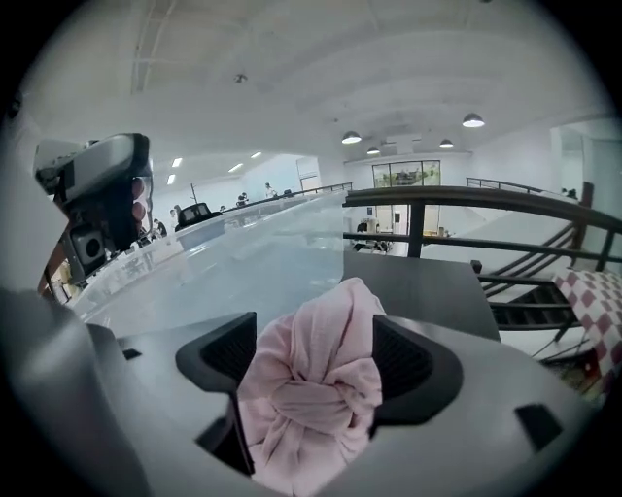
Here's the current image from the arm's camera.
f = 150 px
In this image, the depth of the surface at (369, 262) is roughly 58 cm.
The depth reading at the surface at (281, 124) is 310 cm.
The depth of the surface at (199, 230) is 42 cm.
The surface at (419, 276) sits 43 cm from the camera.
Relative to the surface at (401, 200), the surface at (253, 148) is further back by 227 cm.
